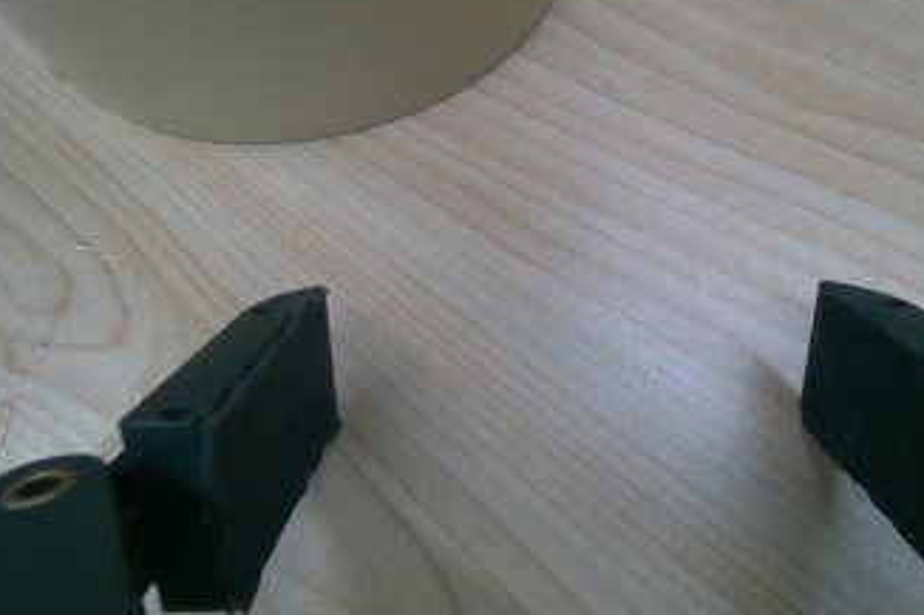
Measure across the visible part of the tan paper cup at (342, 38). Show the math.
Real size ≈ 9.6 cm
Edges: (29, 38), (522, 38)
Size in pixels = 522 - 29 = 493 px
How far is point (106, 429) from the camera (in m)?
0.10
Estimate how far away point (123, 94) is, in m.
0.12
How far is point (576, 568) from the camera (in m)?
0.09
